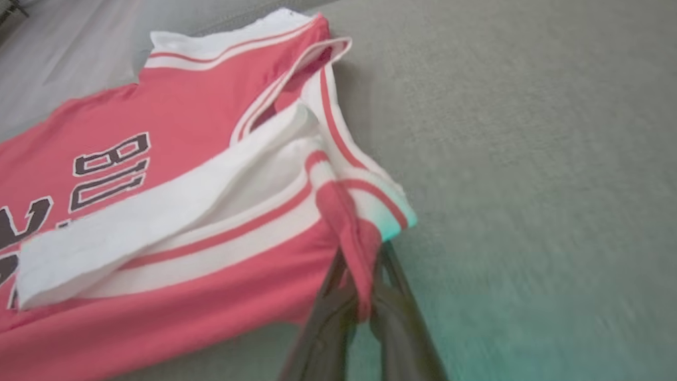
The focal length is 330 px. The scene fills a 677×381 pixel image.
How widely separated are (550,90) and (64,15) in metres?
2.71

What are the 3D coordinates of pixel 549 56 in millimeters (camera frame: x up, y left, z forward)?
(77, -120, 183)

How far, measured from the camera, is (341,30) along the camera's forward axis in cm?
26.2

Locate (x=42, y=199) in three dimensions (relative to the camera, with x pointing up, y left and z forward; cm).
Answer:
(-0.6, 19.5, 22.3)

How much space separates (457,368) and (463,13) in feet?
0.75

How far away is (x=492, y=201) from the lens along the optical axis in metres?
0.14

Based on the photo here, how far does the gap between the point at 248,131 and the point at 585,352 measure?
0.601 feet

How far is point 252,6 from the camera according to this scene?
0.45 meters

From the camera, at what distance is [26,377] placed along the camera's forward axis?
0.446 ft

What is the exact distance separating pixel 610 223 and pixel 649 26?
0.14 m

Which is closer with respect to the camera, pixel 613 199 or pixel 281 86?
pixel 613 199

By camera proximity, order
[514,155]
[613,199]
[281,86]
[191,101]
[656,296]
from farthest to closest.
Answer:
1. [191,101]
2. [281,86]
3. [514,155]
4. [613,199]
5. [656,296]

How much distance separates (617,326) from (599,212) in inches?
1.79

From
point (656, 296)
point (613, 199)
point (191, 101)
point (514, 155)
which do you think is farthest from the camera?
point (191, 101)

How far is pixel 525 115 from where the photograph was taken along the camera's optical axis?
0.16 metres

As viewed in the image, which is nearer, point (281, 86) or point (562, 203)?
point (562, 203)

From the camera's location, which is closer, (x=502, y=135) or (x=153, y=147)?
(x=502, y=135)

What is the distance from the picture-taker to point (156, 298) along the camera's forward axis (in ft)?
0.42

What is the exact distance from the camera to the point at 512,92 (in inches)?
6.81

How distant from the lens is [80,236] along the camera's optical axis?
15.2 centimetres

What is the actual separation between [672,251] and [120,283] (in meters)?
0.22

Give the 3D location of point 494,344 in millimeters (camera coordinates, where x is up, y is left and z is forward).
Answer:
(-55, -56, 109)

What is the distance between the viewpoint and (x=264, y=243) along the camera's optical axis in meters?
0.13
